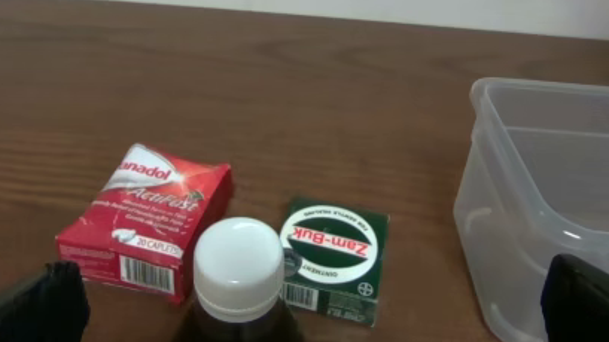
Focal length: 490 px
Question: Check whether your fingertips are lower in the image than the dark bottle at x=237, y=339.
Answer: no

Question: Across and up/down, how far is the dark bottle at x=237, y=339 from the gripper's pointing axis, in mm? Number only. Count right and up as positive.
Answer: (-22, -70)

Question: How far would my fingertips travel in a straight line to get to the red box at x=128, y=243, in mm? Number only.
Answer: 186

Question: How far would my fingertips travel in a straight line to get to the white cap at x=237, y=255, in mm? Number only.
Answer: 68

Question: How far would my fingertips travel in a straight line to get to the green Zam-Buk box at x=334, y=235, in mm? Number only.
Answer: 189

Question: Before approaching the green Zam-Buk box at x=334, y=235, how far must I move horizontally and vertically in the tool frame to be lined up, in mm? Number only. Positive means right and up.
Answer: (19, -115)

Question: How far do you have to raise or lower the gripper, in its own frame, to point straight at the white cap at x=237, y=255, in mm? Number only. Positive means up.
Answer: -40

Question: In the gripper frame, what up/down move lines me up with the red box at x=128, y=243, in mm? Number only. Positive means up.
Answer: -101

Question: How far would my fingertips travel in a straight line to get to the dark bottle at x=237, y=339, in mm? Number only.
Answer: 85

